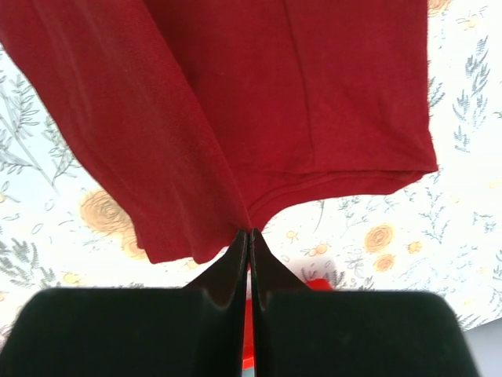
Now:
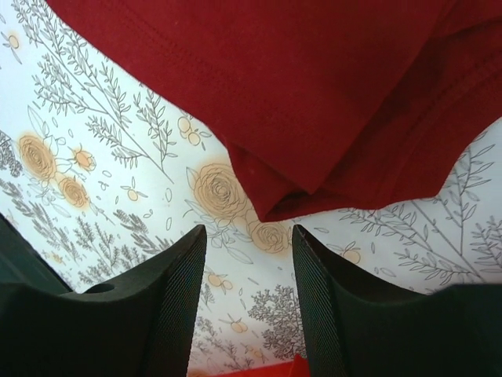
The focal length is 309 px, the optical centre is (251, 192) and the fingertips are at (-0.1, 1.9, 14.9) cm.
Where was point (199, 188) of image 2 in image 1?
[88, 206]
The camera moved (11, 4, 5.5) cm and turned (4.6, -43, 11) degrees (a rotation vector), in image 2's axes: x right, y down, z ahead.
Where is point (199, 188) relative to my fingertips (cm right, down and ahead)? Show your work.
Match in image 1: (88, 206)
Lens distortion: small
With the camera's turn undone = (88, 206) rotated by (-4.6, 43, -11) degrees = (341, 236)
Shift in x = 341 − 199 = 142 px
Pixels from centre = 341 − 251 = 90 px
Depth = (focal length × move right − pixels from centre × move ahead) ÷ shift = (309 × 11 − 90 × 5.5) ÷ 142 = (3399 − 495) ÷ 142 = 2904 ÷ 142 = 20.5 cm
Right of the camera = (x − centre x) × depth ÷ focal length = (199 − 251) × 20.5 ÷ 309 = -3.4 cm
Down from the camera = (y − centre y) × depth ÷ focal length = (188 − 192) × 20.5 ÷ 309 = -0.3 cm
From the fingertips = (right, down, depth) − fingertips = (-3.4, -0.3, 20.5) − (-0.1, 1.9, 14.9) = (-3.3, -2.2, 5.6) cm
Between the fingers? no
